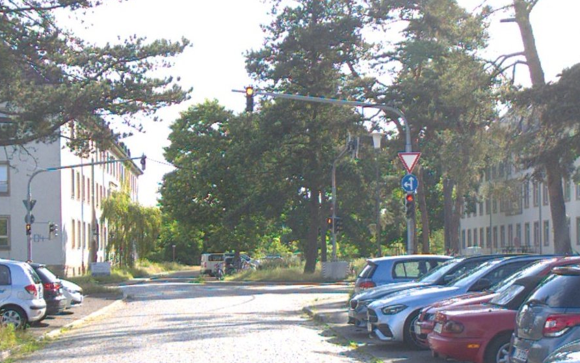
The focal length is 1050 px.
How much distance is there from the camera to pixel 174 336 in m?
20.3

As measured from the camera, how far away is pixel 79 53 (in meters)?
46.0

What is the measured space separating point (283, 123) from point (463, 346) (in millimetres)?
50983

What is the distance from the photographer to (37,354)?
58.5 feet

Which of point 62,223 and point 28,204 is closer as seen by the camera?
point 28,204

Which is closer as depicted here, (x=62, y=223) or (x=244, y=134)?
(x=62, y=223)

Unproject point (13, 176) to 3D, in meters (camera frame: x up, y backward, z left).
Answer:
(0.32, -70.05, 18.49)

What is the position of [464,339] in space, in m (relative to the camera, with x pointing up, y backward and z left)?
(-1.86, -12.92, -2.15)

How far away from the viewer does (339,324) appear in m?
23.7

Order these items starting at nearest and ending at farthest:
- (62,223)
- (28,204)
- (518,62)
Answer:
(518,62) → (28,204) → (62,223)

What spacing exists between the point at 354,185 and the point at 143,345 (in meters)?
44.9

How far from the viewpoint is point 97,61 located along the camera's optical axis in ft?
146

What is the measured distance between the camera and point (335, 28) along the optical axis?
62483mm

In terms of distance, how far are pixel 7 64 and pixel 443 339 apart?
111 ft

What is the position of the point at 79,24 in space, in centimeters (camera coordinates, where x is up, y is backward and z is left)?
(633, -4471, 891)

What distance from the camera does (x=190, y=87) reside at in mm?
41596

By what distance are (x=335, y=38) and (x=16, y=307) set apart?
4255cm

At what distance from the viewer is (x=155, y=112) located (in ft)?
137

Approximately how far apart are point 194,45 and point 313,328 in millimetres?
23347

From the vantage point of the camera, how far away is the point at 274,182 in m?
65.6

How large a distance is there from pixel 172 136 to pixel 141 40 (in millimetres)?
36381

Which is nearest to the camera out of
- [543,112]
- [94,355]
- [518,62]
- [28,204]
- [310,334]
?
[94,355]

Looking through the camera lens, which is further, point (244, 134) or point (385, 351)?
point (244, 134)
